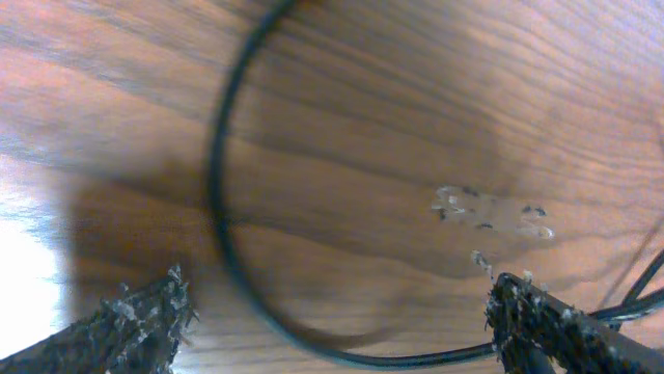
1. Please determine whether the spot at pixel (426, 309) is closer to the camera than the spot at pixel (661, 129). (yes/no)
yes
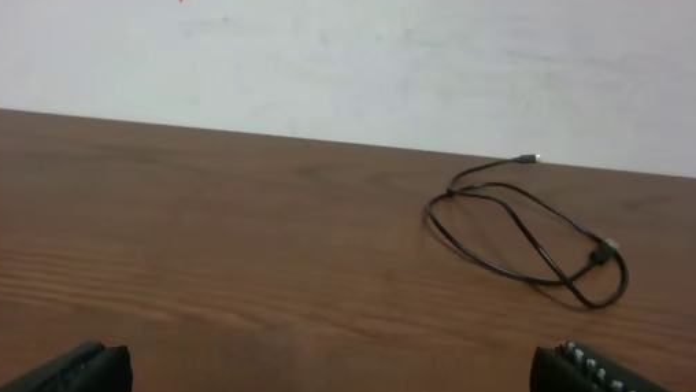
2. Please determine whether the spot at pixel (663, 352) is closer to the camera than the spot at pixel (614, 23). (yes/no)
yes
